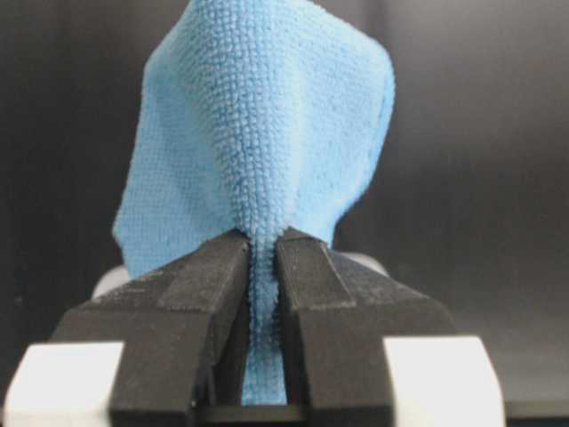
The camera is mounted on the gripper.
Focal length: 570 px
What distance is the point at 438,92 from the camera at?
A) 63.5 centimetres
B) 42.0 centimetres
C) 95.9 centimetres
B
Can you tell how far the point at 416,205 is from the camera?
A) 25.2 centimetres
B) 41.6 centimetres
B
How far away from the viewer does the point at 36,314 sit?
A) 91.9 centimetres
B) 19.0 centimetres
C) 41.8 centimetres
C
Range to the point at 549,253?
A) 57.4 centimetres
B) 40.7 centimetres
B
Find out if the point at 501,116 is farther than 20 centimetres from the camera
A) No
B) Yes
B
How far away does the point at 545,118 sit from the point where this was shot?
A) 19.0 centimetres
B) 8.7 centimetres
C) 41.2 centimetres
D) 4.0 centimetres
C
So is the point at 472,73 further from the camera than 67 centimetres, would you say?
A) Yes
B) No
B
